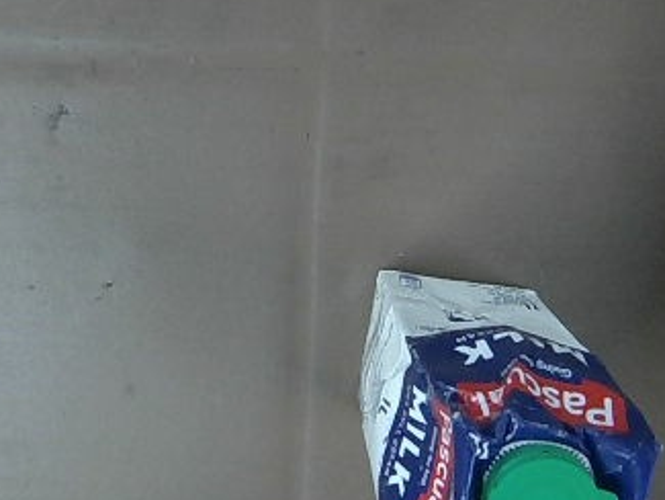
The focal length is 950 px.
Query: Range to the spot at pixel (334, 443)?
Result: 46.8 cm.
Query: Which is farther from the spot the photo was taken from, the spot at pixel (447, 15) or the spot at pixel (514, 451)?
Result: The spot at pixel (447, 15).
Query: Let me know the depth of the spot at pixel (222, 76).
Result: 43.1 cm.
